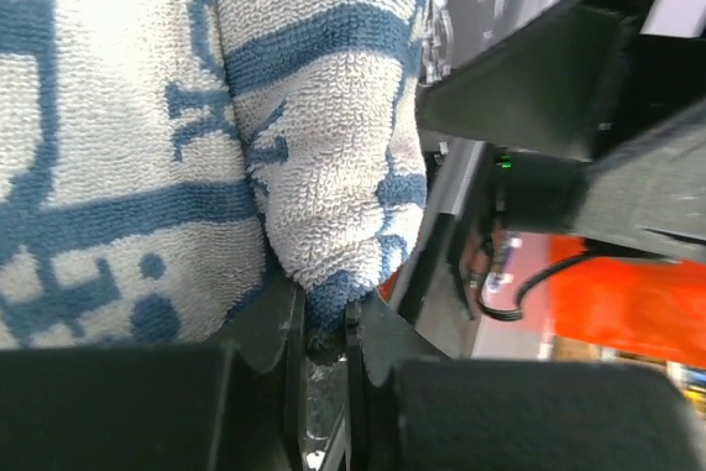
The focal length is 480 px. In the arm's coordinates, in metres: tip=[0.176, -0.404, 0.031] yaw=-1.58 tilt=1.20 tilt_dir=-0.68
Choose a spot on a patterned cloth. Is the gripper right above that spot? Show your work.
Patterned cloth: at (172, 84)
Going straight down, the gripper lands at: (312, 270)
Error right in the image ≈ -0.052 m
Error up in the image ≈ 0.049 m
Image right, in the arm's axes = (cos(yaw), sin(yaw)) = (cos(-1.58), sin(-1.58)) = (-0.009, -1.000)
Image up, in the arm's axes = (-sin(yaw), cos(yaw)) = (1.000, -0.009)
Move = error right × image right + error up × image up = -0.052 × (-0.009, -1.000) + 0.049 × (1.000, -0.009) = (0.049, 0.052) m
Goal = tip + move = (0.176, -0.404) + (0.049, 0.052) = (0.225, -0.352) m
Distance to move = √(0.049² + 0.052²) = 0.071 m
Lined up (within 0.02 m)? 0.071 ≥ 0.02, so no
